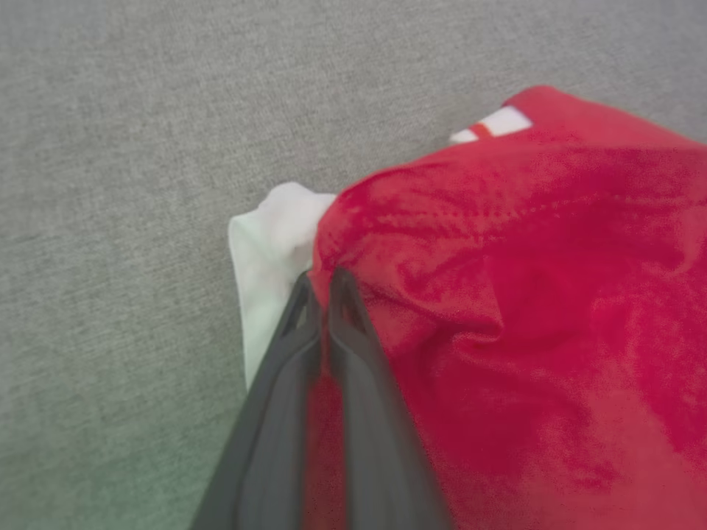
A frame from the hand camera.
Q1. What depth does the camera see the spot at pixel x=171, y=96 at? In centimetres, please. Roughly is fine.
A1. roughly 12 cm

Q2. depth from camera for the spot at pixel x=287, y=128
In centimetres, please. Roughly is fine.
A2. roughly 13 cm

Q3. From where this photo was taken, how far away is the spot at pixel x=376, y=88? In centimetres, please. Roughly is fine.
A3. roughly 14 cm

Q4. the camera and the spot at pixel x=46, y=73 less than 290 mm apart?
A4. yes

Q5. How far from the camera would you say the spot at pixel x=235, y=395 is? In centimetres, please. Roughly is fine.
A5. roughly 10 cm

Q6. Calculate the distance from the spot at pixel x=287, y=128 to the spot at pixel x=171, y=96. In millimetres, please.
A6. roughly 43 mm

